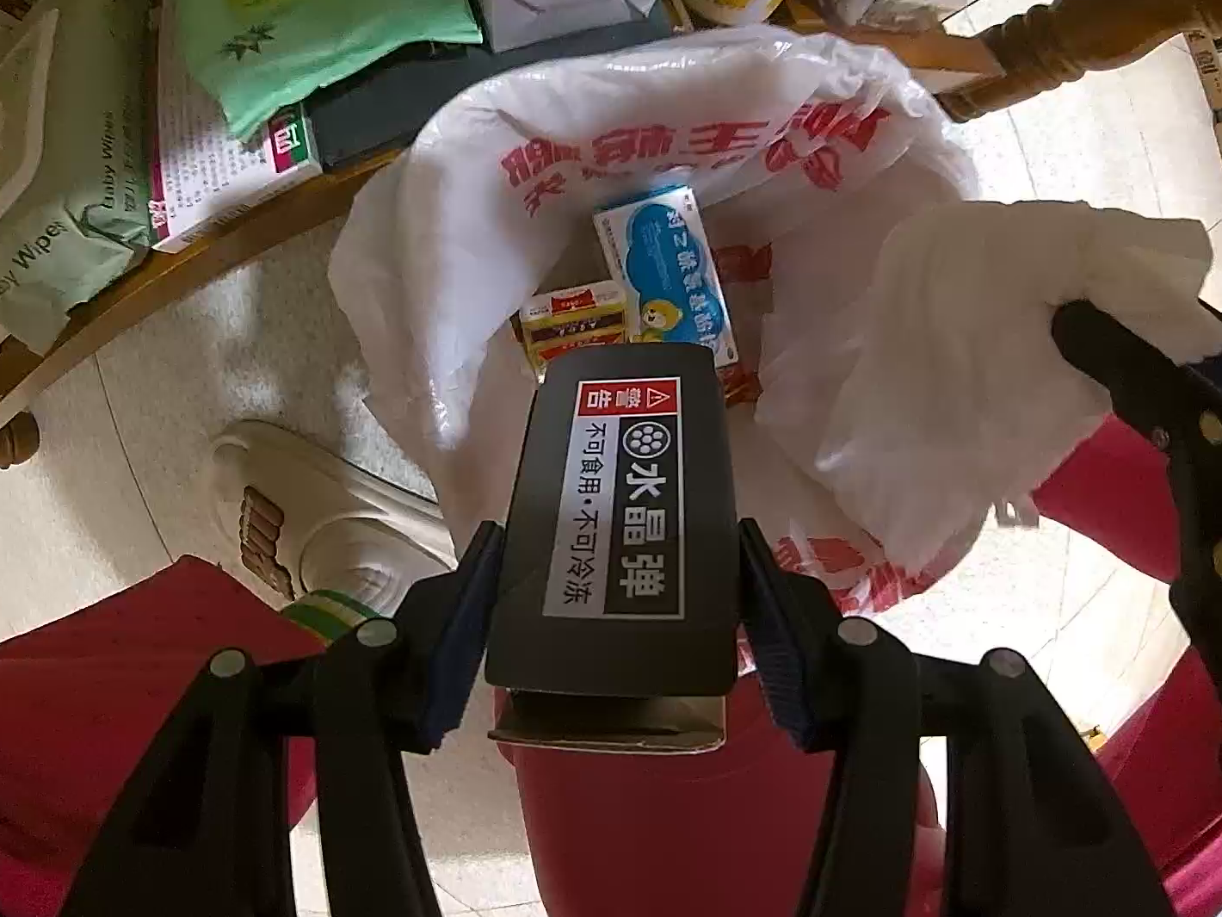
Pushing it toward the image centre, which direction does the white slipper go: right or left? right
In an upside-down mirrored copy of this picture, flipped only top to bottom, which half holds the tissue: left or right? right
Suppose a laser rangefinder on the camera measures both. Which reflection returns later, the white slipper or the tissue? the white slipper
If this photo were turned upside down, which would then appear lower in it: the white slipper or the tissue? the tissue
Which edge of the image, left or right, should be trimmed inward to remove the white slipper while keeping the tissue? left
